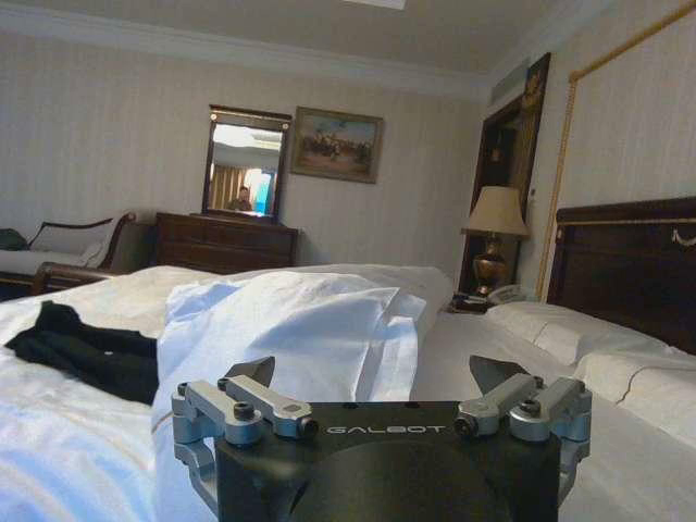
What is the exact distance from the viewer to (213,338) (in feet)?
1.636

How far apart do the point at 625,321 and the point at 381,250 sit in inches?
96.93

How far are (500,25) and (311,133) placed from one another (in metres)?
1.742

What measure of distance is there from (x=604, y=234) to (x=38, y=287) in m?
2.625

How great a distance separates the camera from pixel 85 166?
3.843m

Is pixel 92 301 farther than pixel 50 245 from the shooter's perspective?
No

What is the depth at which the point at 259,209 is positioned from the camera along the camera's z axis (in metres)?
3.927

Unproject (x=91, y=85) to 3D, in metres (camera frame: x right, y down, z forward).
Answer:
(-2.276, -1.601, 3.790)

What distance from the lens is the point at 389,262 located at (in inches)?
159.31

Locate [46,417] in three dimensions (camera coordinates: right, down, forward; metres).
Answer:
(-0.407, 0.204, 0.575)

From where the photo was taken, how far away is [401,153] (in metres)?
3.970

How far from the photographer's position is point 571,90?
8.076 ft

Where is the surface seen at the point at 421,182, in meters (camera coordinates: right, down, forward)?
(0.677, -0.779, 4.000)

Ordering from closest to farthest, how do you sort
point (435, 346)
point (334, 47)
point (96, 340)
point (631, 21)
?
1. point (96, 340)
2. point (435, 346)
3. point (631, 21)
4. point (334, 47)

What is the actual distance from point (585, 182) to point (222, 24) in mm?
3048

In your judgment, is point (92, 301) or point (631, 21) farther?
point (631, 21)

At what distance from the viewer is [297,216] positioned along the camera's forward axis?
3972 mm

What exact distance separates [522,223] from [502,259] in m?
0.255

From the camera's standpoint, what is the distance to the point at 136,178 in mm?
3874

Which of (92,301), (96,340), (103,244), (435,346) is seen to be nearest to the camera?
(96,340)

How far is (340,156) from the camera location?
3.940 meters

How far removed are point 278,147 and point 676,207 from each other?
309.1cm

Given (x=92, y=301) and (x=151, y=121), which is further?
(x=151, y=121)
